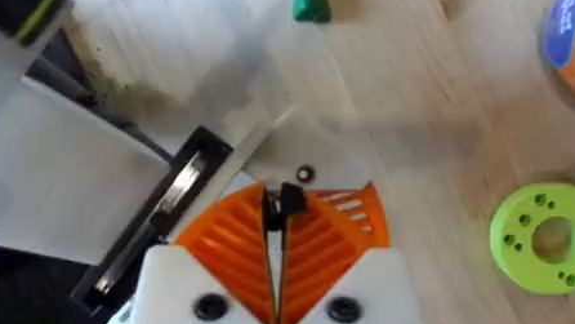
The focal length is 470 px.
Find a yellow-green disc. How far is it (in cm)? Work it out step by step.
Location: (558, 275)
Edge pixels: (553, 183), (553, 293)
Span in pixels = 293 - 183 = 110 px
Actual span: about 8.7 cm
Depth = focal length * actual span / span in pixels = 470 * 8.7 / 110 = 37.2 cm
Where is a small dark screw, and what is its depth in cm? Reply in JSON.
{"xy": [306, 173], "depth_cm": 22.7}
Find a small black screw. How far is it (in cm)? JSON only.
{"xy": [212, 303], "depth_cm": 13.9}
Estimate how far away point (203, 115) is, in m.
0.404
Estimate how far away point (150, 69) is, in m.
0.404
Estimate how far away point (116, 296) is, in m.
0.213
